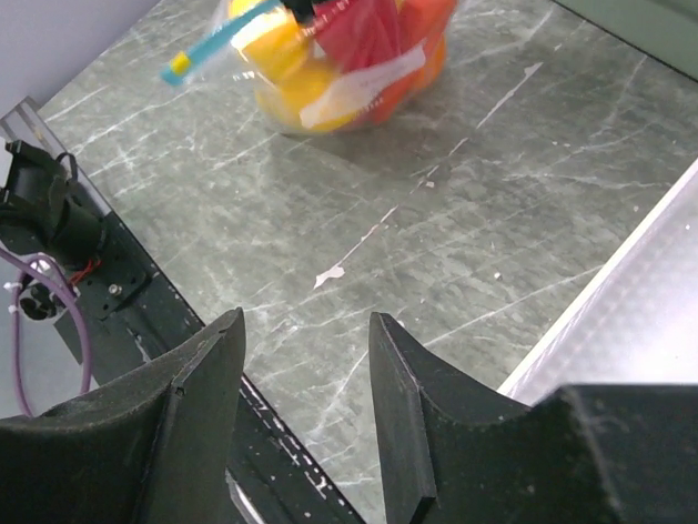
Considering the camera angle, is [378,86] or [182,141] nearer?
[378,86]

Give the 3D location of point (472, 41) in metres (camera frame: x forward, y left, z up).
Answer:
(0.529, -0.134, 0.240)

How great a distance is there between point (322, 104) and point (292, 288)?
17.2 cm

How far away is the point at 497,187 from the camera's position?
459 millimetres

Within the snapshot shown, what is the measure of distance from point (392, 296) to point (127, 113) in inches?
17.06

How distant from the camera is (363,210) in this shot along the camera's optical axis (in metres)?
0.482

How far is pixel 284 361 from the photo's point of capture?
17.38 inches

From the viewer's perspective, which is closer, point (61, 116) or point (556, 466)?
point (556, 466)

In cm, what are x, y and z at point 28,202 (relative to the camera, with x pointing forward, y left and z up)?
(41.3, 28.6, 5.3)

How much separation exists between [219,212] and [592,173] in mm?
370

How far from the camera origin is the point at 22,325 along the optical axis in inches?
20.41

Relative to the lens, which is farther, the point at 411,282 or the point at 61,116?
the point at 61,116

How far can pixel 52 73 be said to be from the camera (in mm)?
667

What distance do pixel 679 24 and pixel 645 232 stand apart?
0.697 ft

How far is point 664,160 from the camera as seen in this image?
0.434 m

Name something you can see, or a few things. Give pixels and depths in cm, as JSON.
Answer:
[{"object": "white basket", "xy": [691, 285], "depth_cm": 38.9}]

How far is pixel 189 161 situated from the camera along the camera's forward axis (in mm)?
558

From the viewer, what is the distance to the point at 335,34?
35.9cm
